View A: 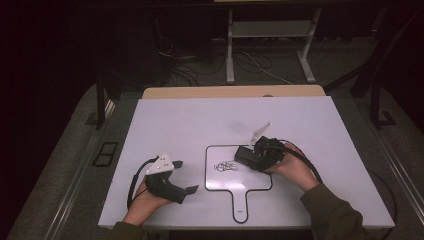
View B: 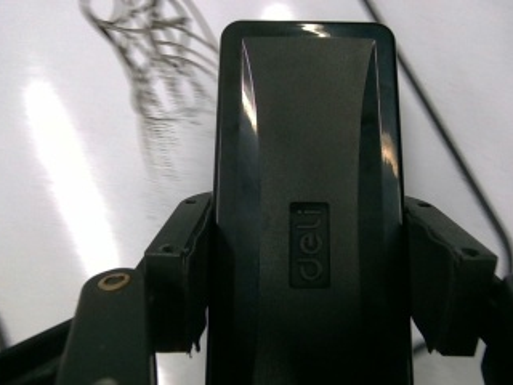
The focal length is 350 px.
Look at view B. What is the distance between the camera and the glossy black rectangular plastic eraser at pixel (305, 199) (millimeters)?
Close to 80 mm.
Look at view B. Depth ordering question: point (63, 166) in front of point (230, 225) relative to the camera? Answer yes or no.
No
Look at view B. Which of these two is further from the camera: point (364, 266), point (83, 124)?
Point (83, 124) is the farther one.
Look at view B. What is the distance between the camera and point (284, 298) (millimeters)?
That's 76 mm.
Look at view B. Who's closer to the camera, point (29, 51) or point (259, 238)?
Should be point (259, 238).
